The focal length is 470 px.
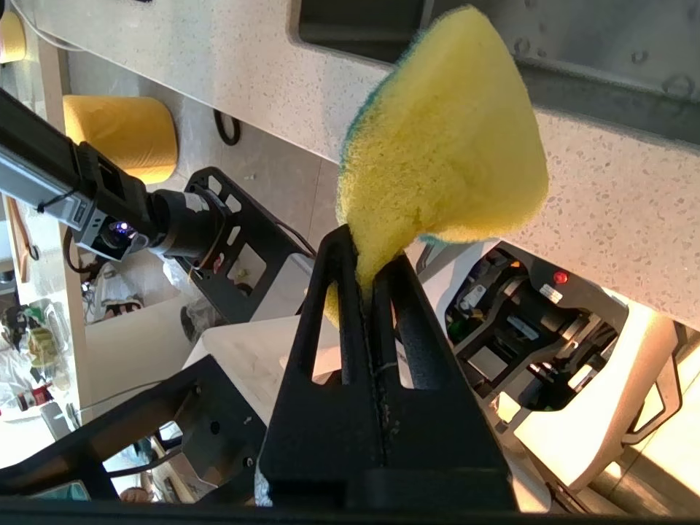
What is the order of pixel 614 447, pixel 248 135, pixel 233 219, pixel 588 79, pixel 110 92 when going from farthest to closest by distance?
1. pixel 110 92
2. pixel 248 135
3. pixel 614 447
4. pixel 233 219
5. pixel 588 79

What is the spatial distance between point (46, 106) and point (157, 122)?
1.201 metres

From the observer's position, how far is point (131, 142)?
206.2cm

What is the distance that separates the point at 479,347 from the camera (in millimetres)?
1065

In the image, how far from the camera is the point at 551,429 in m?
1.065

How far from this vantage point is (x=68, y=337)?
1345mm

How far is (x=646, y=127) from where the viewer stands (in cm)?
32.4

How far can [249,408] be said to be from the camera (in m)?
0.292

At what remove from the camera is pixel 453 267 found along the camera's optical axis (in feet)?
3.700

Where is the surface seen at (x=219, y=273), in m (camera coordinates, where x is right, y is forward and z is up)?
(-0.182, 0.640, -0.015)

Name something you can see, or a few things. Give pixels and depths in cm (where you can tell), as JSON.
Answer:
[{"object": "yellow sponge", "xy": [441, 139]}, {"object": "speckled countertop", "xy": [634, 219], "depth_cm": 31.6}]

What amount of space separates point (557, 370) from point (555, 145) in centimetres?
91.2

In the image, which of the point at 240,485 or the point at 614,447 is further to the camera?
the point at 614,447

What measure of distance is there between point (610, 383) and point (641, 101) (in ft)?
2.335

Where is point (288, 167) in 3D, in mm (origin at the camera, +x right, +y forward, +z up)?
(-241, 1799, 366)

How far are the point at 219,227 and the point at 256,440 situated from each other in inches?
15.63

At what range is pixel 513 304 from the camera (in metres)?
1.079

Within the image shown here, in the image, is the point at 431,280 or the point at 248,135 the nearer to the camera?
the point at 431,280
